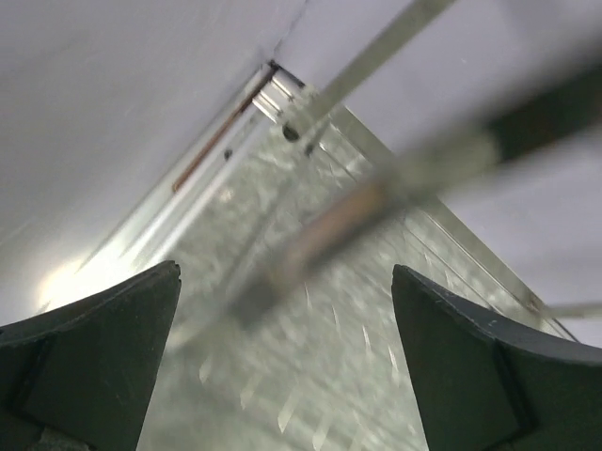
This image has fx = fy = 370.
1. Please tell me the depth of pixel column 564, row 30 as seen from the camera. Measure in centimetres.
30.3 centimetres
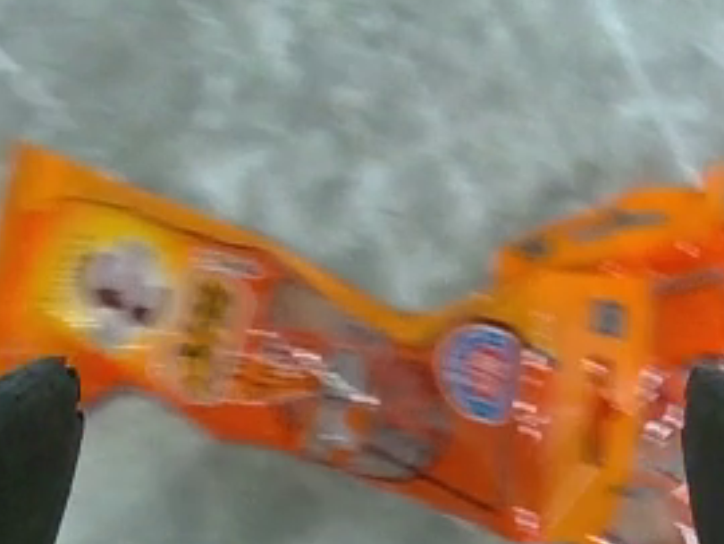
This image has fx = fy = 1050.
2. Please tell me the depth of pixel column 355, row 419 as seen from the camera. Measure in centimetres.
25.8 centimetres
